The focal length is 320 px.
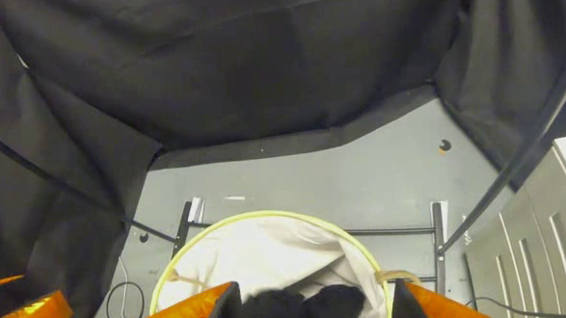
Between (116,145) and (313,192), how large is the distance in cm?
84.8

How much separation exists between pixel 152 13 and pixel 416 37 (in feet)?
3.000

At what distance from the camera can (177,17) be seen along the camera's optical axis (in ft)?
2.803

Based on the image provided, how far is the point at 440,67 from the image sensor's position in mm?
1154

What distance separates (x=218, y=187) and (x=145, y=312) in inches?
24.27

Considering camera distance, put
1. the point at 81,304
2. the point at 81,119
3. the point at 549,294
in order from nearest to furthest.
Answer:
the point at 549,294 < the point at 81,304 < the point at 81,119

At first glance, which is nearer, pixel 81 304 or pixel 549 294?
pixel 549 294

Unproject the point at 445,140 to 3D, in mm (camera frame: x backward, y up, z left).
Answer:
(-1109, 87, -648)

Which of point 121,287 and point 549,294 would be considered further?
point 121,287

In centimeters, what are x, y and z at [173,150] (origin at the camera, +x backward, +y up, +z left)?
(-136.9, 4.3, 51.1)

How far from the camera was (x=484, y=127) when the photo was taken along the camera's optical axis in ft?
3.345

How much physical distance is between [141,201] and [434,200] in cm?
117.4

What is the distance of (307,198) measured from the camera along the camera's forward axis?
108.2 cm

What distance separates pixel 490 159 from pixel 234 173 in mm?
1018

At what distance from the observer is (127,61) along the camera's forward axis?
0.952 metres

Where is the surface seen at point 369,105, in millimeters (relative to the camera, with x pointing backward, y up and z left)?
(-1201, 248, -350)

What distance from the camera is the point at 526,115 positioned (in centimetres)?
83.4

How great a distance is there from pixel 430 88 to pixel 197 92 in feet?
3.283

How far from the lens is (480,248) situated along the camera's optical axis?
617mm

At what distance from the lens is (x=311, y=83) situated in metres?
1.091

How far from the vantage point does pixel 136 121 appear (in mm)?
1176

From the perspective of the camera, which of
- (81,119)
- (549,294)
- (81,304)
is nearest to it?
(549,294)

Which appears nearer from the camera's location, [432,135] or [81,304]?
[81,304]
